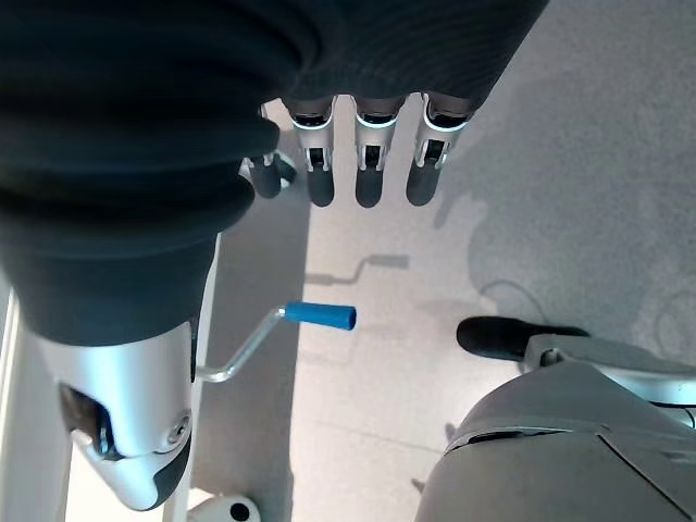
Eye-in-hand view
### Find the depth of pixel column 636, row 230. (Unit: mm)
495 mm

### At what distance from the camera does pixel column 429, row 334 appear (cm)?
65.2 cm

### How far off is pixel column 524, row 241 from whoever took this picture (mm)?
551 mm

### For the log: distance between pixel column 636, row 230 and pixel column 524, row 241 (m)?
0.143 m

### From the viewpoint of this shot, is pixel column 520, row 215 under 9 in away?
no

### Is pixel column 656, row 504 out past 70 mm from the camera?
yes

